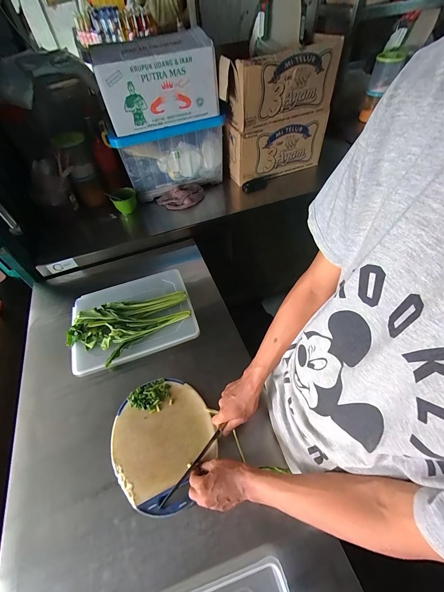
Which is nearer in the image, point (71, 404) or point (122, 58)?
point (71, 404)

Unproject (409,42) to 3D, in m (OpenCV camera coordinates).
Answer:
(0.886, -1.198, 1.206)

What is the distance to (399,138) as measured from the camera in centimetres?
22.2

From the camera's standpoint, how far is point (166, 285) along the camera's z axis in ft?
2.847

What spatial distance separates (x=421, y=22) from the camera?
3.845ft

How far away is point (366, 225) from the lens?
0.938 ft

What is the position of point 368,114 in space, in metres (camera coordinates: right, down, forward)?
(0.759, -0.942, 1.324)

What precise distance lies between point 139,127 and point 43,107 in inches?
14.71

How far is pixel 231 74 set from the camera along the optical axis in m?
0.827

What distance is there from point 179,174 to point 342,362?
3.305ft

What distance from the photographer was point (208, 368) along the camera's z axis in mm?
734

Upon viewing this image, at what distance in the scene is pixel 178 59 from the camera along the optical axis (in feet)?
2.628

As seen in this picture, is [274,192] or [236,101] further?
[274,192]

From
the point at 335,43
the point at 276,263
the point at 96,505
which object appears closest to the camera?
the point at 96,505

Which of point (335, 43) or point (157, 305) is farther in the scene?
point (335, 43)

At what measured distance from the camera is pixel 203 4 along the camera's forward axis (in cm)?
113.4

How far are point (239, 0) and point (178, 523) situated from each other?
198.8 cm

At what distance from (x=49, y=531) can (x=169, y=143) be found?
1.142m

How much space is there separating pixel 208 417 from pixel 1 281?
99.1 cm

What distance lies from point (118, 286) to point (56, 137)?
0.622m

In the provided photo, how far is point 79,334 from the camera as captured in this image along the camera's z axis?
720 mm

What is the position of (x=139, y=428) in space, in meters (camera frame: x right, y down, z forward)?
(-0.191, 0.305, 0.590)

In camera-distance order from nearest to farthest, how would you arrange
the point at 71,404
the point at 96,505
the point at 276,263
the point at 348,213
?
the point at 348,213 → the point at 96,505 → the point at 71,404 → the point at 276,263
